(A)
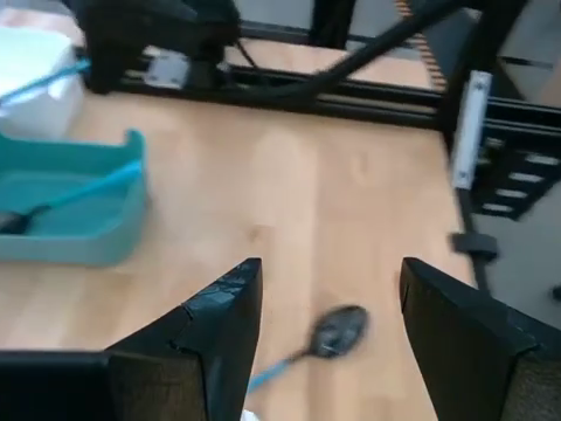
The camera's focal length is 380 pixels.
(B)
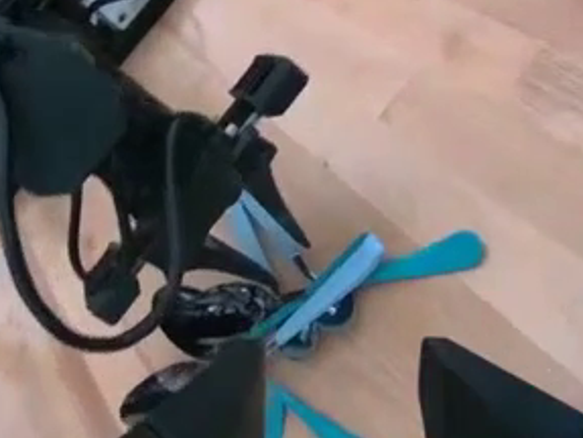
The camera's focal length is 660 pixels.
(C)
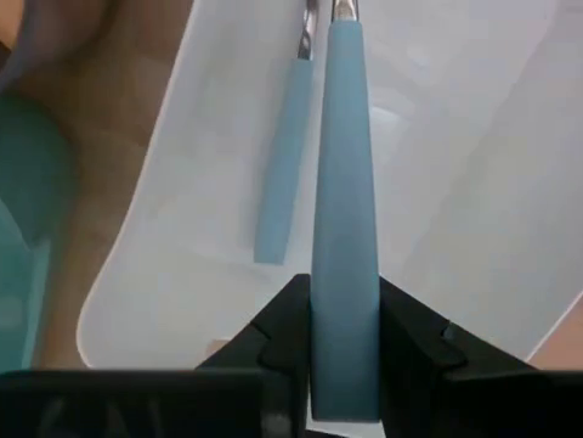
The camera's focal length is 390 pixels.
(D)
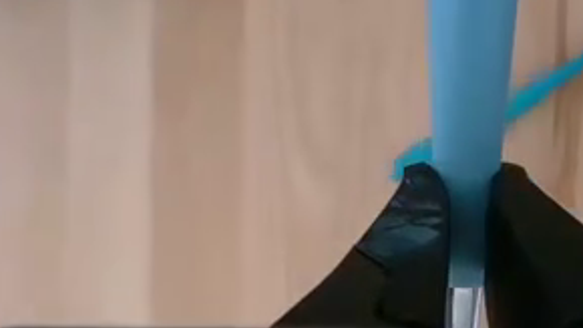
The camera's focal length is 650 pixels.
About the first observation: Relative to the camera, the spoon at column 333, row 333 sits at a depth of 14 inches.
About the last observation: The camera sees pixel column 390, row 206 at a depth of 3 inches.
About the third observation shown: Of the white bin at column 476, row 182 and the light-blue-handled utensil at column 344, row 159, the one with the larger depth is the white bin.
